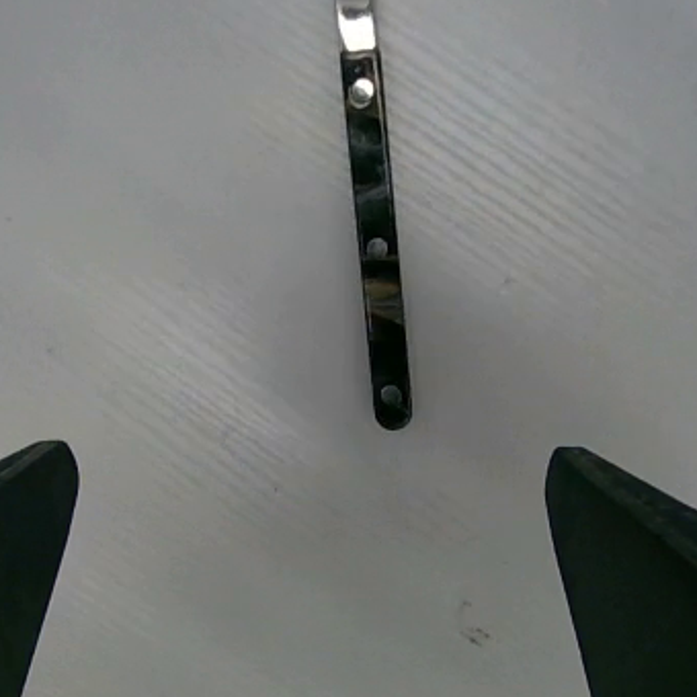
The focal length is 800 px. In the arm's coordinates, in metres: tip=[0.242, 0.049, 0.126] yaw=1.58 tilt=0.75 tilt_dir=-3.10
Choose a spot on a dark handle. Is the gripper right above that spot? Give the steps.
Dark handle: at (359, 68)
Where the gripper would land: (336, 376)
Gap right in the image ≈ 0.007 m
Gap up in the image ≈ 0.093 m
Image right, in the arm's axes = (cos(yaw), sin(yaw)) = (cos(1.58), sin(1.58)) = (-0.009, 1.000)
Image up, in the arm's axes = (-sin(yaw), cos(yaw)) = (-1.000, -0.009)
Move = gap right · image right + gap up · image up = 0.007 · (-0.009, 1.000) + 0.093 · (-1.000, -0.009) = (-0.093, 0.006) m
New position = tip + move = (0.242, 0.049) + (-0.093, 0.006) = (0.149, 0.055) m
Distance to move = √((-0.093)² + 0.006²) = 0.093 m
Lined up (within 0.02 m)? 0.093 ≥ 0.02, so no
